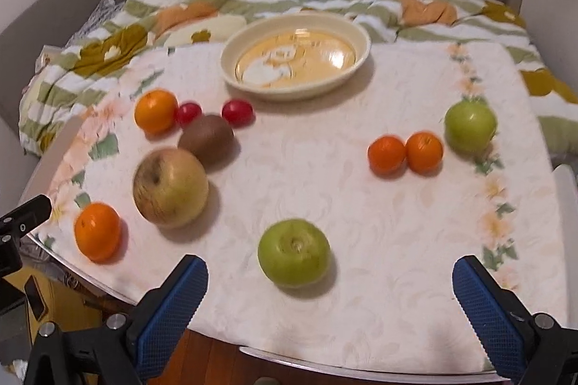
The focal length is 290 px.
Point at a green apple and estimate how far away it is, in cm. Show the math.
Position in the image: (294, 252)
Edges: (260, 264), (328, 242)
Apparent span = sqrt((328 - 260)^2 + (264 - 242)^2) = 71 px
True span ≈ 4.9 cm
Depth = focal length * true span / apparent span = 290 * 4.9 / 71 = 20.0 cm
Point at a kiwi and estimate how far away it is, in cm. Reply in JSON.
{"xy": [207, 141], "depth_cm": 25.9}
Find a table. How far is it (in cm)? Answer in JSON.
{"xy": [376, 231], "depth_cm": 23.7}
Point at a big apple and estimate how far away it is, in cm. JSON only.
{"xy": [171, 193], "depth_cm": 20.4}
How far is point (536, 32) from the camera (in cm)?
88.4
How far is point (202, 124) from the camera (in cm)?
26.4
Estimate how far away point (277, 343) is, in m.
0.19
